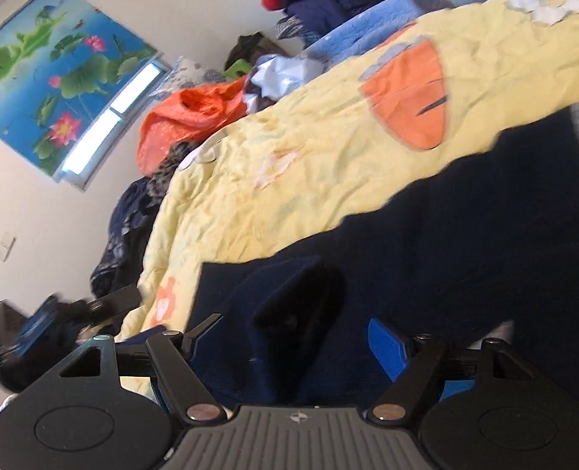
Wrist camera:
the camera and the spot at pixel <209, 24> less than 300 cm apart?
Yes

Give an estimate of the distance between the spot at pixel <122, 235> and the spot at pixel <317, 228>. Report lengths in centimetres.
It comes to 70.5 cm.

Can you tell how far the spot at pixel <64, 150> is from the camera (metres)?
1.589 m or so.

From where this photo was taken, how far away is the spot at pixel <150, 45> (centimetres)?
I'd say 190.9 cm.

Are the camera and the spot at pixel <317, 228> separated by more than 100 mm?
Yes

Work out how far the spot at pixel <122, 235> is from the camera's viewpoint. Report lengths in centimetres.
It's 76.5 cm away.

